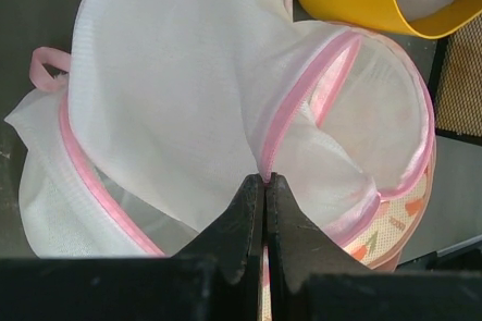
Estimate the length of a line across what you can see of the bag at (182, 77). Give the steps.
Real size ≈ 20.6 cm
Opposite edges: (36, 85), (413, 66)
Size in the image = √((413 - 36)² + (85 - 66)²) = 377 px
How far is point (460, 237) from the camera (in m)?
0.61
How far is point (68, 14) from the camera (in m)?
0.27
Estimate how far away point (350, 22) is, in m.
0.33
